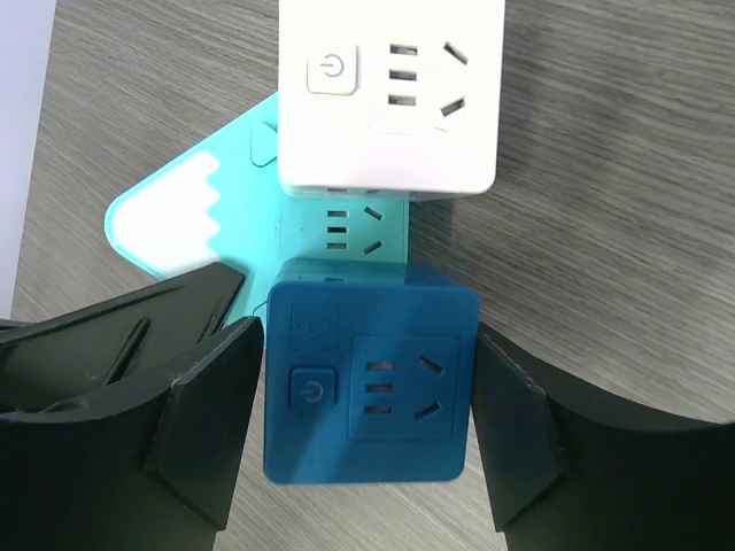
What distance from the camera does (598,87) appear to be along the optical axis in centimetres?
16.2

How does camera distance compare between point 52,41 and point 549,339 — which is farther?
point 52,41

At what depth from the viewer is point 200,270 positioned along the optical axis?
16.6 centimetres

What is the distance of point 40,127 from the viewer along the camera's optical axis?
348mm

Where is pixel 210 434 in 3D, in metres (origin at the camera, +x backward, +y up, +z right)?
(-0.102, -0.037, -0.036)

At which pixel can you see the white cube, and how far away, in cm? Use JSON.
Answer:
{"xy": [391, 93], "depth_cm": 11.3}

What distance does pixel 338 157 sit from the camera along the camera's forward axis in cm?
11.5

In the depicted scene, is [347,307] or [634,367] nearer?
[347,307]

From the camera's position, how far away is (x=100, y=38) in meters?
0.30

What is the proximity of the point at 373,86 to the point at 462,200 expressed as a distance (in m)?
0.09

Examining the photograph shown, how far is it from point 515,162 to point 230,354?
13.2 centimetres

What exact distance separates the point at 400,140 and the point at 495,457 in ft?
0.27

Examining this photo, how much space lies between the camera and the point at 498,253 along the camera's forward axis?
0.19m

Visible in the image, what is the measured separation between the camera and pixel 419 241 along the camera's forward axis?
0.20 meters

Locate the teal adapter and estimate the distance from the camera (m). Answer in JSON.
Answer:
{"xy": [219, 211], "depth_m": 0.167}

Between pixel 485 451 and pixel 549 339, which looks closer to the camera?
pixel 485 451

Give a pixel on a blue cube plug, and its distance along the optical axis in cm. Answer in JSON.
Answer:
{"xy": [368, 392], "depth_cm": 12.3}

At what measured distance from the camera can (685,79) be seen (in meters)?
0.15

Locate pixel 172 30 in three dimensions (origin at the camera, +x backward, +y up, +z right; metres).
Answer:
(-0.266, 0.146, -0.118)

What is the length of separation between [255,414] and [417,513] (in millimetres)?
108
